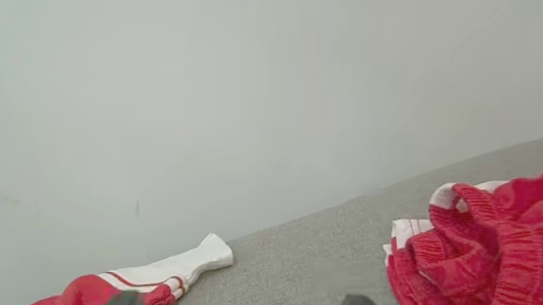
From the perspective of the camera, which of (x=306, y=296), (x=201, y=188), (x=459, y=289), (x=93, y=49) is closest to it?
(x=459, y=289)

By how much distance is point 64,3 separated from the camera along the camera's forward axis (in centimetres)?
54.7

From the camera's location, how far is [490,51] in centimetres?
60.1

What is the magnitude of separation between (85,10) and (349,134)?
12.74 inches

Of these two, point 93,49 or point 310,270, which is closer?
point 310,270

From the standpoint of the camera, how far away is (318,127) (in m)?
0.610

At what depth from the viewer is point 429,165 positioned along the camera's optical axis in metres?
0.637

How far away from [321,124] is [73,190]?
31.2 centimetres

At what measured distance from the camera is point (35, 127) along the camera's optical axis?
1.911 feet

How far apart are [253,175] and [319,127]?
0.097m

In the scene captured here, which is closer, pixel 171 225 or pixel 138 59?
pixel 138 59

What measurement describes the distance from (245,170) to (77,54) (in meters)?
0.228

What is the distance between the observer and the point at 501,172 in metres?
0.412

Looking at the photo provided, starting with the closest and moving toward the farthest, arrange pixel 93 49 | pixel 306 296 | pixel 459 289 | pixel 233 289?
1. pixel 459 289
2. pixel 306 296
3. pixel 233 289
4. pixel 93 49

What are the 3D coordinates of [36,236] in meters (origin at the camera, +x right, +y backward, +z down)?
(-0.302, -0.623, 0.108)

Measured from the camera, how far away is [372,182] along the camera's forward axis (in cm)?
63.7

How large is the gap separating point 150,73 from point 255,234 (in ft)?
0.799

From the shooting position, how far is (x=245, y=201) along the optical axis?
0.632 meters

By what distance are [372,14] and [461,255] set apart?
1.242ft

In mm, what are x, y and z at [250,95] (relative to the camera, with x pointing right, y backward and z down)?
(-25, -592, -62)

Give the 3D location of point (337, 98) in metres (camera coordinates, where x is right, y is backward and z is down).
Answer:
(0.075, -0.602, -0.059)

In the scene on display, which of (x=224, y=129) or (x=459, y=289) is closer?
(x=459, y=289)

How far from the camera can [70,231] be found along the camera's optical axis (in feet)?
2.051
